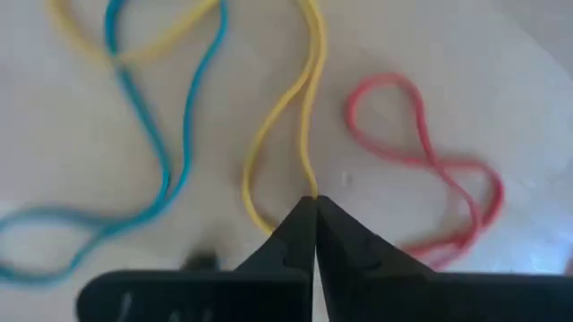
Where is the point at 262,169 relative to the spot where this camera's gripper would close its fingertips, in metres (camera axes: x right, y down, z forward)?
(-0.019, -0.015, 0.002)

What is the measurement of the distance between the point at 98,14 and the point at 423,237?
0.147m

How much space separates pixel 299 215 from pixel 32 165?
0.330ft

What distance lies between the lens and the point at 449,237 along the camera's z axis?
0.416ft

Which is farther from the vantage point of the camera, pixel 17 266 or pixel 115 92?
pixel 17 266

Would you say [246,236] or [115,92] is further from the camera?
[246,236]

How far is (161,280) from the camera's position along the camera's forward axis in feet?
0.110

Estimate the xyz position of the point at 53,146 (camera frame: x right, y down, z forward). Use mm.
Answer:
(-83, -5, 104)

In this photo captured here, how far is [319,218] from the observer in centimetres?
8.4

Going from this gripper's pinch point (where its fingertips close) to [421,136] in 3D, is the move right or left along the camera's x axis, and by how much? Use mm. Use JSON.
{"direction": "right", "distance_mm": 41}

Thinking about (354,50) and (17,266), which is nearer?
(354,50)

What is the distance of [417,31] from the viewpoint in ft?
0.313

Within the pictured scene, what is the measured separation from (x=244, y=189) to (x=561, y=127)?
0.405 feet

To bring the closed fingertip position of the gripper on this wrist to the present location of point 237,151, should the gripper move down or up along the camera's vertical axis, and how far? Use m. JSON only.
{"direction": "up", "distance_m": 0.022}

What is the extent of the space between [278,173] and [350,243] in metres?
0.050

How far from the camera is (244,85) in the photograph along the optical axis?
99 mm

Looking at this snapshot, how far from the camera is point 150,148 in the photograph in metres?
0.106

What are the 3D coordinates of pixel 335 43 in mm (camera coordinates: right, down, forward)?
(17, -38, 96)

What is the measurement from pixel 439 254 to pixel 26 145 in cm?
17.1

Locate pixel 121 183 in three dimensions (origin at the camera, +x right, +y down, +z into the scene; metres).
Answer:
(-0.062, 0.009, 0.110)

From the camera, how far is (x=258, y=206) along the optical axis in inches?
4.59

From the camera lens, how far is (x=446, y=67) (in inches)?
3.94

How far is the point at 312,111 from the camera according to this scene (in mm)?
104

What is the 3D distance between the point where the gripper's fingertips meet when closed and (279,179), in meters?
0.017

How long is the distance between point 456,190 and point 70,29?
0.493 feet
